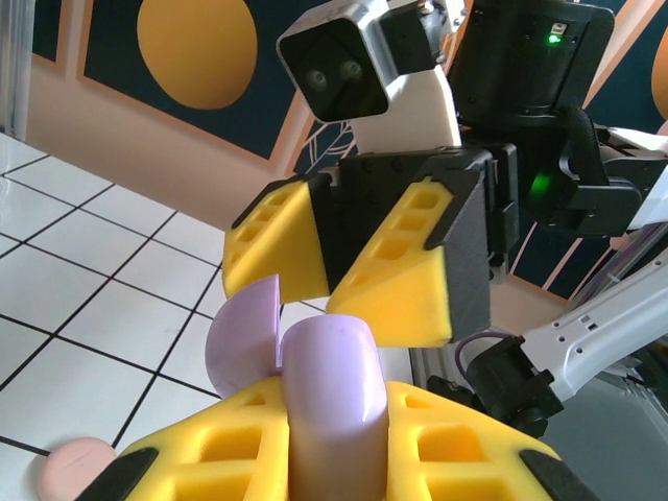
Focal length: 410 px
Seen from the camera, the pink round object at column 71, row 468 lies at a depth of 28.8 cm.
